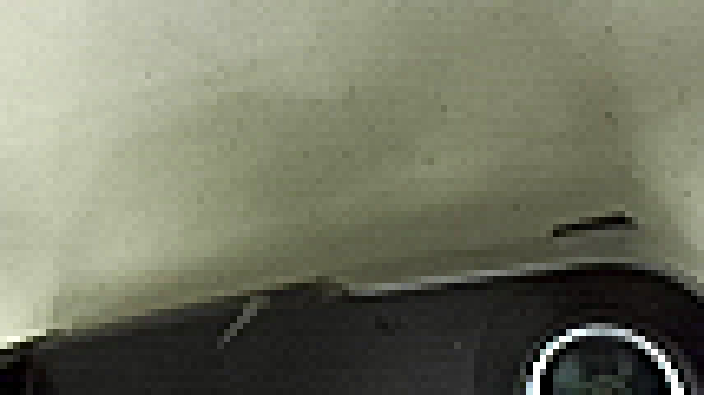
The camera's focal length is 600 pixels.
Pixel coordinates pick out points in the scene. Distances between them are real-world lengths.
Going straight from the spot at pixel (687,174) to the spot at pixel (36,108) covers 71.2 cm.
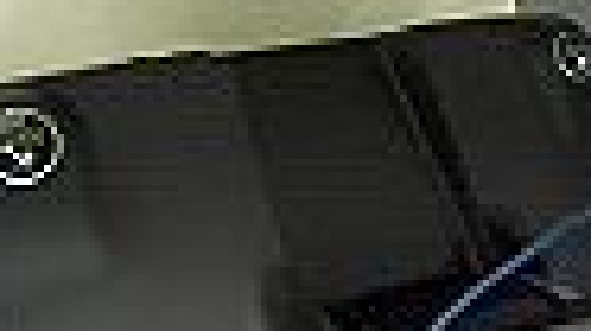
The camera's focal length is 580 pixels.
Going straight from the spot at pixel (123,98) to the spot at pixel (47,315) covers 16.4 cm.
